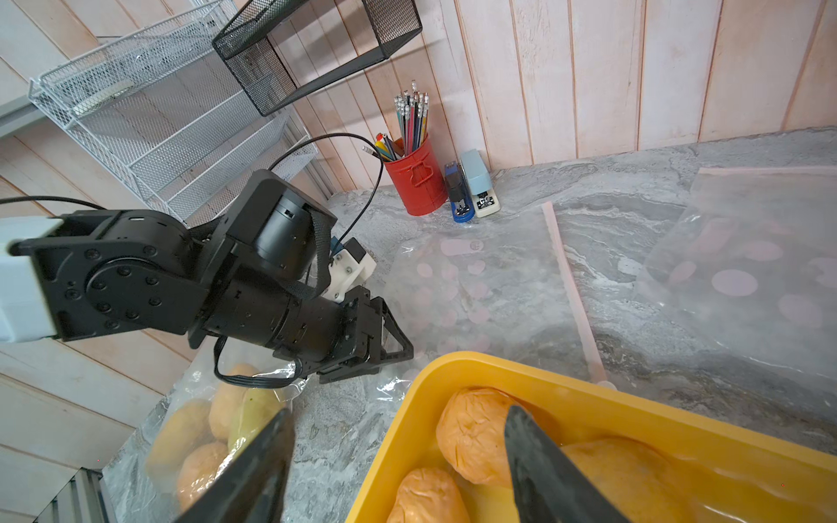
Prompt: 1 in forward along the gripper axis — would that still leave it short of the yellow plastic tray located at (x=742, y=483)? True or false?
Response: True.

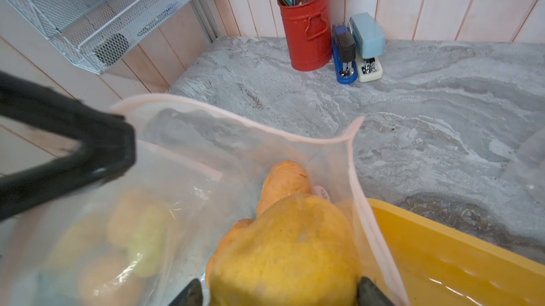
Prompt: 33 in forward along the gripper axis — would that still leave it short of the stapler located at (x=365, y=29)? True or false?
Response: False.

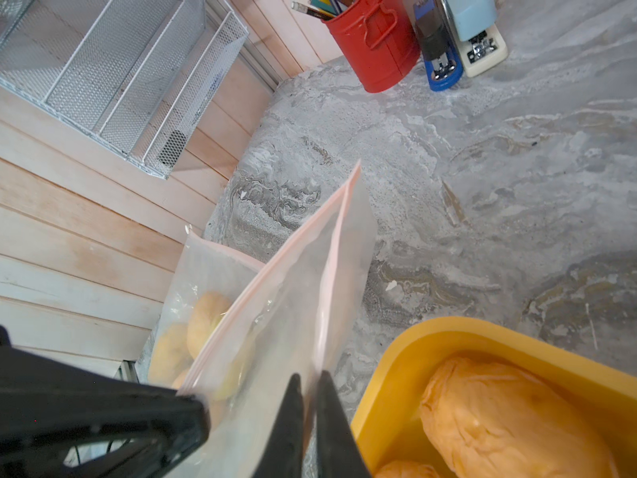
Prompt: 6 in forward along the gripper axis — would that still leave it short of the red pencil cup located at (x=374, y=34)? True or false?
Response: True.

